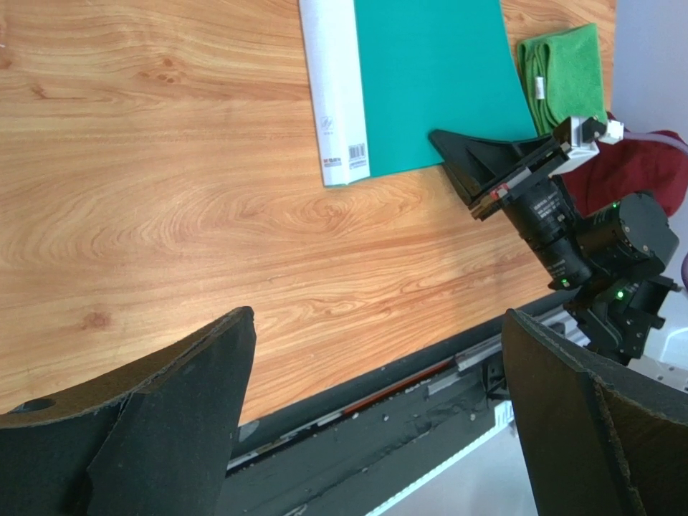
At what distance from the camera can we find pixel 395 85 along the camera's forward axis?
439mm

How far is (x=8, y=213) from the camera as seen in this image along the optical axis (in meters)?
0.282

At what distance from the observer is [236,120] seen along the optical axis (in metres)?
0.355

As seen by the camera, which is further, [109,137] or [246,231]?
[246,231]

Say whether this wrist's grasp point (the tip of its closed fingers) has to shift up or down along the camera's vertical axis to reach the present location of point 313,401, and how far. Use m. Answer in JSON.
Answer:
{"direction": "down", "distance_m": 0.116}

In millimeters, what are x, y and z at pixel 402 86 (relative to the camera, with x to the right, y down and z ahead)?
(57, -165, 444)

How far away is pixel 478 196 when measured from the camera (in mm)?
448

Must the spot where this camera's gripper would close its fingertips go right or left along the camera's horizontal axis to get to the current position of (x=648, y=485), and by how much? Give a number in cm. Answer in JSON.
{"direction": "right", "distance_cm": 3.4}

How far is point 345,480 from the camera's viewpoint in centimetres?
46.5

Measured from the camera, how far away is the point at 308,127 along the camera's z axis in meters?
0.393

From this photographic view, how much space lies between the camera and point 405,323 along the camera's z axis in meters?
0.496

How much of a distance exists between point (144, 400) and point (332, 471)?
0.416 m

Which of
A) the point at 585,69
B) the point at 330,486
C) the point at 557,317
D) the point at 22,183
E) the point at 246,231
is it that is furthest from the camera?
the point at 557,317

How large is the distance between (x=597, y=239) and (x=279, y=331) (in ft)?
0.938

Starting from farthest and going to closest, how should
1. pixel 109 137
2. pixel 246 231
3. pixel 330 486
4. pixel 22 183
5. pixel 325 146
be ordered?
pixel 330 486
pixel 325 146
pixel 246 231
pixel 109 137
pixel 22 183

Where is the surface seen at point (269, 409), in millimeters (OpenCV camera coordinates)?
(-63, 131, 407)

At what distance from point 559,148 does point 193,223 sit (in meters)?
0.340

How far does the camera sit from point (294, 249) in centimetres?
40.1

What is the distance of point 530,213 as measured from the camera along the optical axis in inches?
17.12

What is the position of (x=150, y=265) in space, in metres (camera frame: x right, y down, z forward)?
(-0.134, 0.005, 0.333)

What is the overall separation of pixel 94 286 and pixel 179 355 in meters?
0.243

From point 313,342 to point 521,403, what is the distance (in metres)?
0.312

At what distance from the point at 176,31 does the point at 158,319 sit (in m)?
0.199

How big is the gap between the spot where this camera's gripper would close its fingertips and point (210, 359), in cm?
5.6

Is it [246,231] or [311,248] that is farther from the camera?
[311,248]

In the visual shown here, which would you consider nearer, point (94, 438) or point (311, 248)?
point (94, 438)

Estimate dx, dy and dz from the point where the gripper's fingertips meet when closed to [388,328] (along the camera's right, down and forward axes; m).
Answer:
(0.036, 0.053, 0.333)
